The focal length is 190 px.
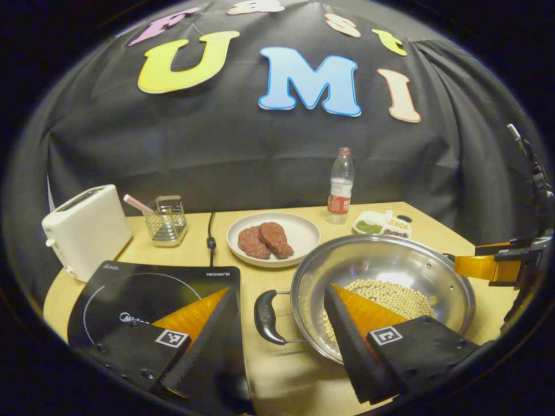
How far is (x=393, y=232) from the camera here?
1.363ft

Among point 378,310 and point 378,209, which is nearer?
point 378,310

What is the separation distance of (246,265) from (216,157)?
37.3 cm

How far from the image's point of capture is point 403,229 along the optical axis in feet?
1.366

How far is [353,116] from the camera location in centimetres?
54.2

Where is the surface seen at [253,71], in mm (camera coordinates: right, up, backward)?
(-76, 501, -439)

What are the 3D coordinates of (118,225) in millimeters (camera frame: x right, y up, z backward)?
(-413, -48, -348)

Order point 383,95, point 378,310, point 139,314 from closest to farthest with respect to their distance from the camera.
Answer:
point 378,310, point 139,314, point 383,95

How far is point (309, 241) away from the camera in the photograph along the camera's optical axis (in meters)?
0.419

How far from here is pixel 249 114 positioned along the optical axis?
49.4cm

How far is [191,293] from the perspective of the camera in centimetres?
21.1

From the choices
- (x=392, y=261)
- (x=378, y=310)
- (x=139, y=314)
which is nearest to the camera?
(x=378, y=310)

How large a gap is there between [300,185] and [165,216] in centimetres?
42.6

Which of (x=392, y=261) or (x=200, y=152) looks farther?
(x=200, y=152)

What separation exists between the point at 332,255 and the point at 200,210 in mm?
468

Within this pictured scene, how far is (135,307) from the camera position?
0.160m

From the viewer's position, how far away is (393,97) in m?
0.528

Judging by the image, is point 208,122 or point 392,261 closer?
point 392,261

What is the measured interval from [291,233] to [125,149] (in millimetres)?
613

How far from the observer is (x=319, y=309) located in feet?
0.713

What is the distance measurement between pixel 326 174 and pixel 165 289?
22.74 inches

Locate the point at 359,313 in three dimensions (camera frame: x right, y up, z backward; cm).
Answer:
(5.6, -8.0, -9.6)

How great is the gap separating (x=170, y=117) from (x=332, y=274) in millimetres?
631
